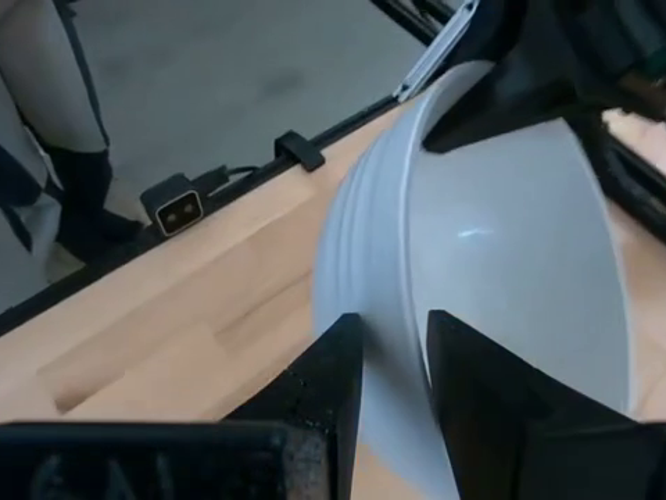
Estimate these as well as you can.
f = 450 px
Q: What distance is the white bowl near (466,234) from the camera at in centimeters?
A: 19.1 cm.
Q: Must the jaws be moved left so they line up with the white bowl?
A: no
